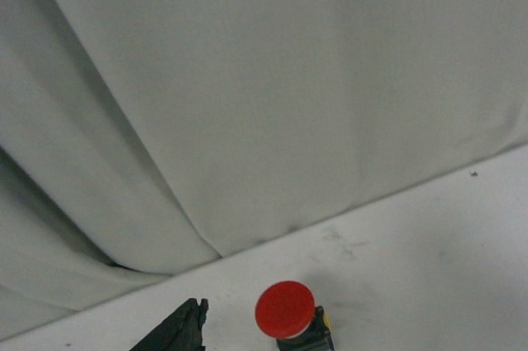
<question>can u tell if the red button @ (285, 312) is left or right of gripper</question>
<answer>left</answer>
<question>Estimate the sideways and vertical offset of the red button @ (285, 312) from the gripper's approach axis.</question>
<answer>1.2 in to the left, 4.3 in down</answer>
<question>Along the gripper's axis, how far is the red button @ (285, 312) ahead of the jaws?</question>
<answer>approximately 4.3 in</answer>
